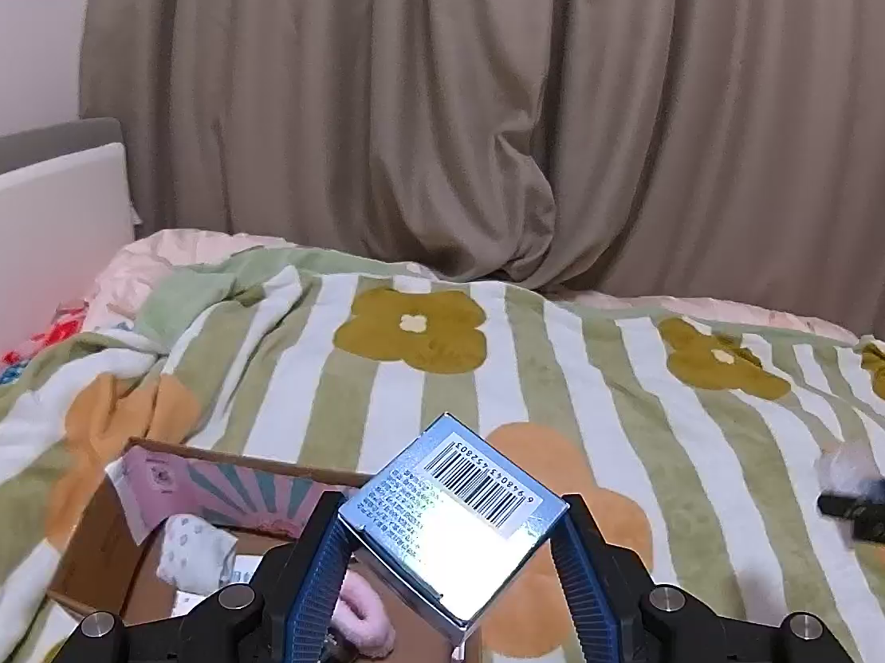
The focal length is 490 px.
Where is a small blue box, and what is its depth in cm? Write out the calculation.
Position in the image: (450, 520)
Endpoints: (381, 471), (514, 577)
Size in pixels = √((514 - 381)² + (577 - 471)²) = 170 px
Real size ≈ 3.6 cm
Depth = focal length · real size / size in pixels = 490 · 3.6 / 170 = 10.4 cm
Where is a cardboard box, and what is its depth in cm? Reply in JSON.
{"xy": [264, 503], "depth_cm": 39.7}
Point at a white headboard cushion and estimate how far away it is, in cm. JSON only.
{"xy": [60, 218], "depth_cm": 68.9}
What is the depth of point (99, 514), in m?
0.316
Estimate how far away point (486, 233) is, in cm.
96.2
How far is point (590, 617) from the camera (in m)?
0.082
